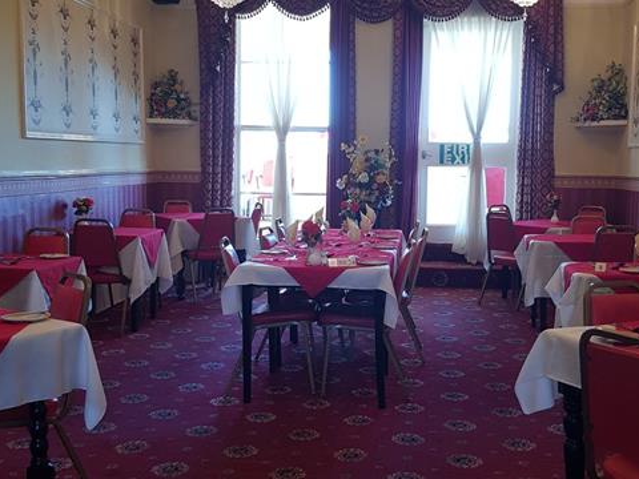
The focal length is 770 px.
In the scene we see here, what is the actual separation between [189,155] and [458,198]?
3344 millimetres

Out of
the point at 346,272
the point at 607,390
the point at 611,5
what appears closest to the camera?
the point at 607,390

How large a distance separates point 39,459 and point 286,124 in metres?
6.70

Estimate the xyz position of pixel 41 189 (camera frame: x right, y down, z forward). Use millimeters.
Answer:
(-2363, -425, 6523)

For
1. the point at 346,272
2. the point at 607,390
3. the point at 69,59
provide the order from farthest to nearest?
the point at 69,59, the point at 346,272, the point at 607,390

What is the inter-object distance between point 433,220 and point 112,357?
4870 mm

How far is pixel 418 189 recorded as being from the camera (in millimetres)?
9291

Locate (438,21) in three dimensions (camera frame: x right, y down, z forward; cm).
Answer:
(139, -255, 897)

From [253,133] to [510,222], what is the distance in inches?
136

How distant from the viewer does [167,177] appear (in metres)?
9.49

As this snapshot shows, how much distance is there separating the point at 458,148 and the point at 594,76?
1.74 m

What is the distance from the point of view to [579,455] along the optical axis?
2947 mm

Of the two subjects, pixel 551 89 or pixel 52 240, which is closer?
pixel 52 240

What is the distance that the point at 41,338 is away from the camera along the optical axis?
2910mm

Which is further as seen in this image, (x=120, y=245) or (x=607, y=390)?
(x=120, y=245)

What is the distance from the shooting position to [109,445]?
3996 mm

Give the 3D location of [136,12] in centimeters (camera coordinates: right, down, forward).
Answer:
(-208, -258, 871)

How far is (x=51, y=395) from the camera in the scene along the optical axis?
2940mm

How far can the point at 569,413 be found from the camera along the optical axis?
291 cm

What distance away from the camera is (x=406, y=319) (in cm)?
547

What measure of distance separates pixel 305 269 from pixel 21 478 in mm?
1897

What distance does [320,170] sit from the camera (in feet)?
31.2

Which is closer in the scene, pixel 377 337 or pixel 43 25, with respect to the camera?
pixel 377 337
